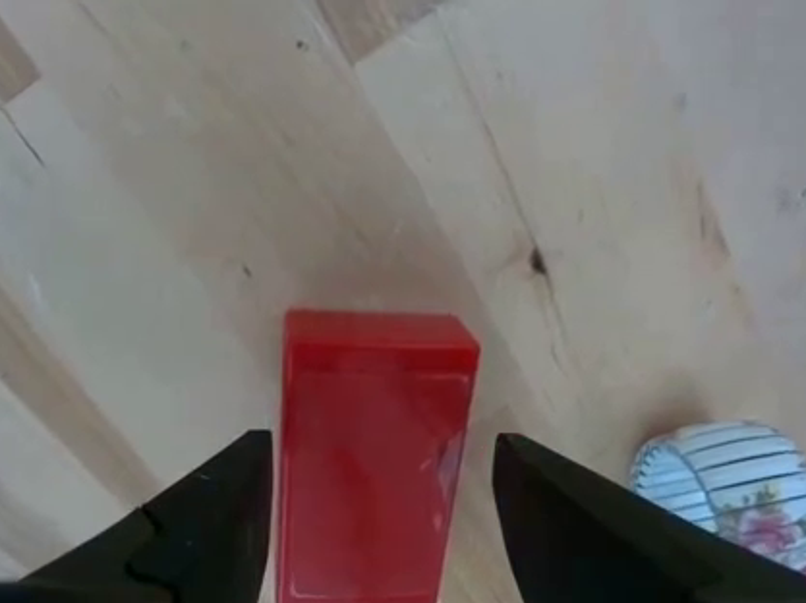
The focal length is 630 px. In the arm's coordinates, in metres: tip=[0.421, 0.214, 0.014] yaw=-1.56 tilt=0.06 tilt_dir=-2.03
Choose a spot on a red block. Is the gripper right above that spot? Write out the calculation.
Red block: pixel (372, 459)
Spot straight below the gripper: (382, 440)
Error right in the image ≈ -0.002 m
Error up in the image ≈ -0.004 m
Image right, in the arm's axes = (cos(yaw), sin(yaw)) = (cos(-1.56), sin(-1.56)) = (0.011, -1.000)
Image up, in the arm's axes = (-sin(yaw), cos(yaw)) = (1.000, 0.011)
Move = error right × image right + error up × image up = -0.002 × (0.011, -1.000) + (-0.004) × (1.000, 0.011) = (-0.004, 0.002) m
Goal = tip + move = (0.421, 0.214) + (-0.004, 0.002) = (0.417, 0.216) m
Distance to move = √((-0.004)² + 0.002²) = 0.004 m
Lined up (within 0.02 m)? 0.004 < 0.02, so yes
